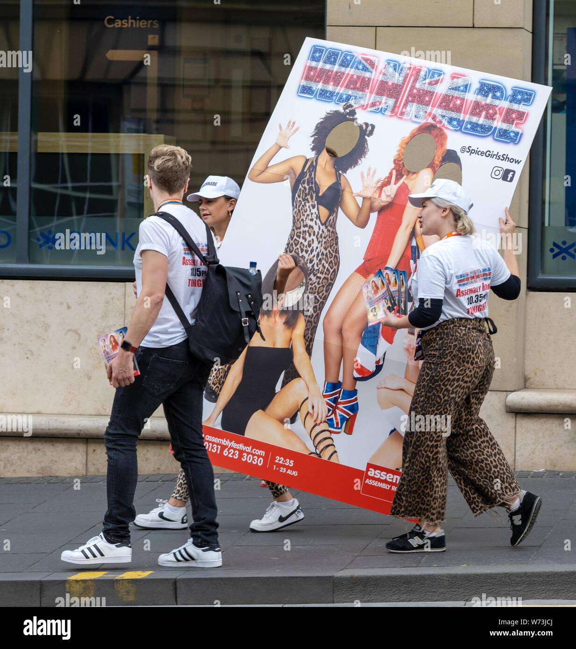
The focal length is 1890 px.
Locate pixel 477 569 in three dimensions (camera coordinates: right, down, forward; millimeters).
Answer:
(872, 1128, 8664)

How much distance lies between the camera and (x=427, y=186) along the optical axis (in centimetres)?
984

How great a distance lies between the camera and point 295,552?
31.4 ft

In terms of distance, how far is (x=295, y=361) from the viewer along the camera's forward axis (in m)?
10.2

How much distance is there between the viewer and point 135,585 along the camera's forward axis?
8.48 m

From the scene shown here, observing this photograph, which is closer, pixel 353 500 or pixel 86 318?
pixel 353 500

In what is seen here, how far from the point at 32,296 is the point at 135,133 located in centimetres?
163

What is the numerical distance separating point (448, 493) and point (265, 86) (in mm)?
4069

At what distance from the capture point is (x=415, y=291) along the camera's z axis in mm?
9344

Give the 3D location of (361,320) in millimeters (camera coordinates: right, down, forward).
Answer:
(390, -19, 9969)

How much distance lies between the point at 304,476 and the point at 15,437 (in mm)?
4642

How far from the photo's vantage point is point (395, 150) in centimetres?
993

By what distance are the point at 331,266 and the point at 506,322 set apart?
12.9 ft

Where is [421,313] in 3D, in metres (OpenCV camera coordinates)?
(0.64, -0.05, 9.05)

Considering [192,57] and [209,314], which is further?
[192,57]

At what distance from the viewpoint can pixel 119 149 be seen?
596 inches

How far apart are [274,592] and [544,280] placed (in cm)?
624

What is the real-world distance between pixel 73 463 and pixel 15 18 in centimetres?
363

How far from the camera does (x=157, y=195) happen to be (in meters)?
8.95

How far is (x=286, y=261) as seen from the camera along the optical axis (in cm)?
1006
